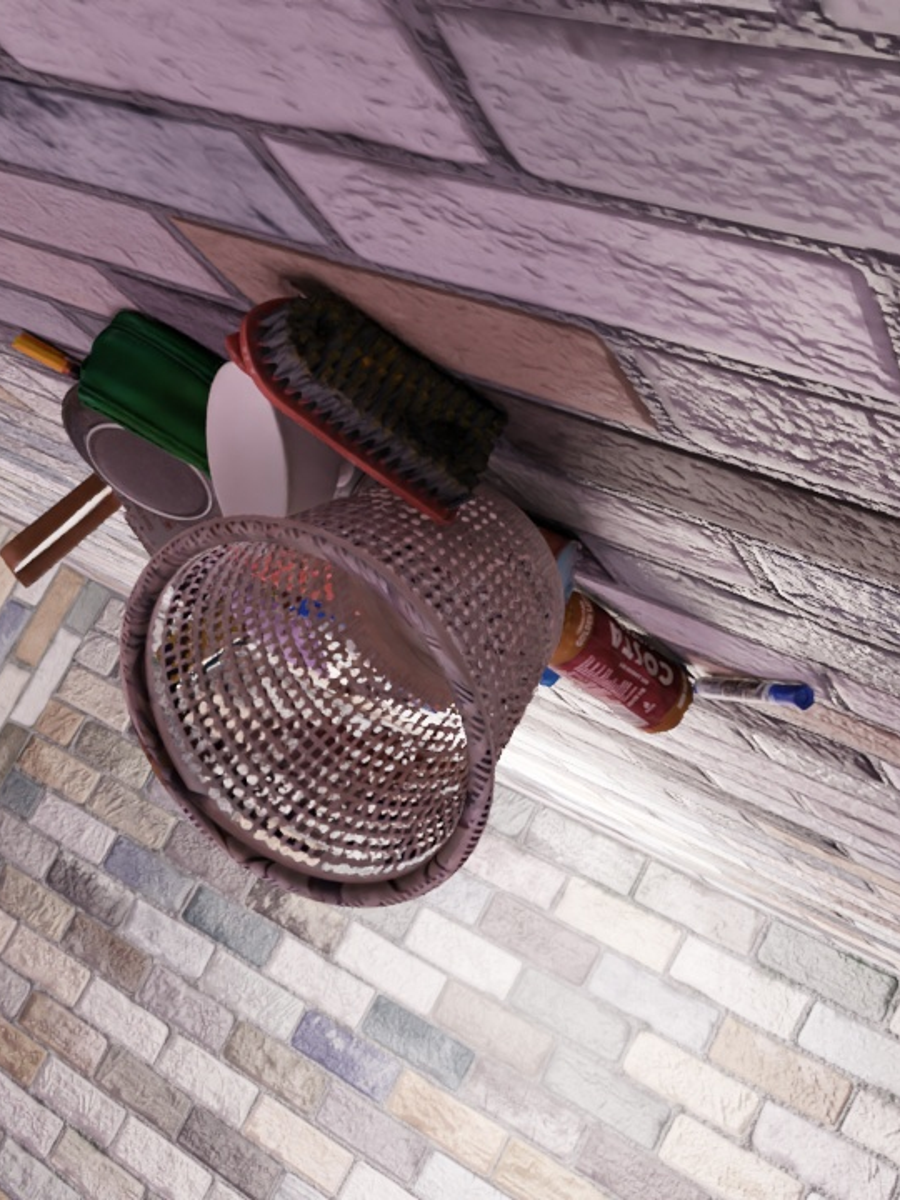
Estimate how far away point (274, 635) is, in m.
1.304
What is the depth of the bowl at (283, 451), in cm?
93.3
